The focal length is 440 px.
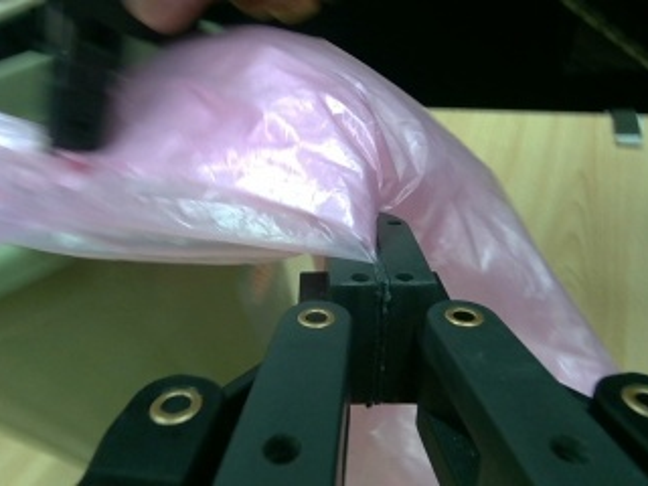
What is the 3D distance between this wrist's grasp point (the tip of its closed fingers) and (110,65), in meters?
0.110

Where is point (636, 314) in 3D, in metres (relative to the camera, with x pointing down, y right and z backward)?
(0.046, 0.200, -0.277)

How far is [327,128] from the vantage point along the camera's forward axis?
0.118 meters

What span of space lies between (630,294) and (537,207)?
10.3cm

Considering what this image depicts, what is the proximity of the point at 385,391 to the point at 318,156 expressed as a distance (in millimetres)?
60

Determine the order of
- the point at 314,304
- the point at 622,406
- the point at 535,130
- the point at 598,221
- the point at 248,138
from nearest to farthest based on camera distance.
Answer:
1. the point at 622,406
2. the point at 314,304
3. the point at 248,138
4. the point at 598,221
5. the point at 535,130

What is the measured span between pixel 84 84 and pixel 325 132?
0.281 ft

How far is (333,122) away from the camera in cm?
12.0

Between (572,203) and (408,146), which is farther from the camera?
(572,203)

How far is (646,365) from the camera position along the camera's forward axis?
253 mm

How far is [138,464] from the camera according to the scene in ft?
0.159

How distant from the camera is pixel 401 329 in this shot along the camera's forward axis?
0.085m

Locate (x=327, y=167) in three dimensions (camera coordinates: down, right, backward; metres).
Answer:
(-0.019, 0.001, -0.111)

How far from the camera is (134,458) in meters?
0.049

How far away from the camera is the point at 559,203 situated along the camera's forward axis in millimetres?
364

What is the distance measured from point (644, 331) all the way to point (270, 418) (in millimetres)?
300

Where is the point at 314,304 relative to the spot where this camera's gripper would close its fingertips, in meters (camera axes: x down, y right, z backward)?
(0.005, -0.013, 0.034)

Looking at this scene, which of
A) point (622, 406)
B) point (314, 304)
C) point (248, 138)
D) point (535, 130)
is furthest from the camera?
point (535, 130)

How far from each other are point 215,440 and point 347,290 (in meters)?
0.037

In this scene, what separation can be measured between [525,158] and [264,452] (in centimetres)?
43.1

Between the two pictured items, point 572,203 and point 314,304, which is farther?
point 572,203

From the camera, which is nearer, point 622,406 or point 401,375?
point 622,406

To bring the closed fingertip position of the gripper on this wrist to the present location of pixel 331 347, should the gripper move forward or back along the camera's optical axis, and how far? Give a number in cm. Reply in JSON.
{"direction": "back", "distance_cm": 4.5}

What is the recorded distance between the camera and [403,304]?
3.30 inches

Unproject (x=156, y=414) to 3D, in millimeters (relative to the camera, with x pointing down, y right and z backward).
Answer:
(22, -21, -56)

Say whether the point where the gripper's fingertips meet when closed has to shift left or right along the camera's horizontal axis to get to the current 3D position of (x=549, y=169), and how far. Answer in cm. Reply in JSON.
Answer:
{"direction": "right", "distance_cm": 19.5}

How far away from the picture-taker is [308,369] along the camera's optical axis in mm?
62
